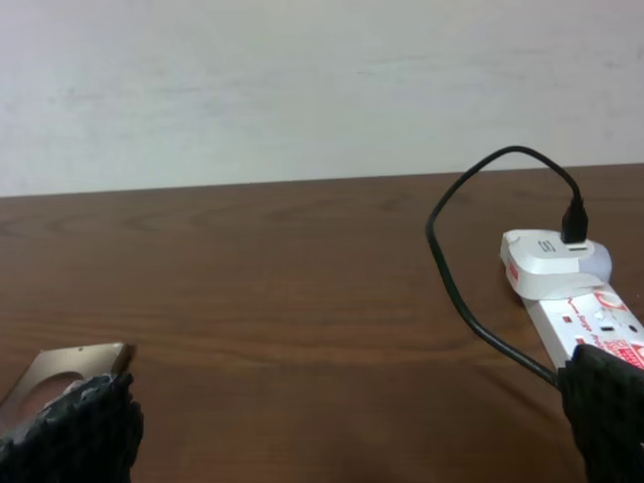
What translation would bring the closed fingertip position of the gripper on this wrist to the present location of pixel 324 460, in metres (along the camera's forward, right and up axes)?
(0.162, -0.001, -0.095)

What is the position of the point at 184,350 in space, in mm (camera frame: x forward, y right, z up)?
(348, -109, -87)

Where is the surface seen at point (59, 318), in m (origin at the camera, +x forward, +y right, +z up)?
(0.399, -0.239, -0.070)

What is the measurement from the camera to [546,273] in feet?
1.021

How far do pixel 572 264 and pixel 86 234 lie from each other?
0.526 metres

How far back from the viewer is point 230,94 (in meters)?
0.572

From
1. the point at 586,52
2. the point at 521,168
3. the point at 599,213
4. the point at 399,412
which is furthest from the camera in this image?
the point at 521,168

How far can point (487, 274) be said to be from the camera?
39.2 cm

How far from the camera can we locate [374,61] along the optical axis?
0.535m

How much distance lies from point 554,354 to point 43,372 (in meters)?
0.374

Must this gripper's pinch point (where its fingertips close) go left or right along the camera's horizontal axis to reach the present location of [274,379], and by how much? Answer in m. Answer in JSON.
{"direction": "left", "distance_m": 0.036}

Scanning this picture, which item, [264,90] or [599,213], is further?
[264,90]

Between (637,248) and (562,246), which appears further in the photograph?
(637,248)

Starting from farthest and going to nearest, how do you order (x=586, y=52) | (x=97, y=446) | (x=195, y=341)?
(x=586, y=52) → (x=195, y=341) → (x=97, y=446)

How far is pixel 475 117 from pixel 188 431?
489mm

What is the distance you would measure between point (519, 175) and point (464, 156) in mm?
75

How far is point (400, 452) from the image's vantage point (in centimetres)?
25.6

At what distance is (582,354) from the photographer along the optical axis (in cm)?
8.6

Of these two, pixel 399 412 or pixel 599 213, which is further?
pixel 599 213

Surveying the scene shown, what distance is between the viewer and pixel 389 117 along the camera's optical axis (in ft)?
1.866

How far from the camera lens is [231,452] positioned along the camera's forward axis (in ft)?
0.876

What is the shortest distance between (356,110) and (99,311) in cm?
38.1

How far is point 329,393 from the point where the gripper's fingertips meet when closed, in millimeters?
215

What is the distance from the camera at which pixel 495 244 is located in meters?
0.432

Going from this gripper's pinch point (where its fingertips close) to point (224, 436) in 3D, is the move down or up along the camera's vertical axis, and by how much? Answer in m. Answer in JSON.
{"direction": "down", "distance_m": 0.089}

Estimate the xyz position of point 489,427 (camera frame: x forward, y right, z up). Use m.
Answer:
(0.264, 0.103, -0.114)

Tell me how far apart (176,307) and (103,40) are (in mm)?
380
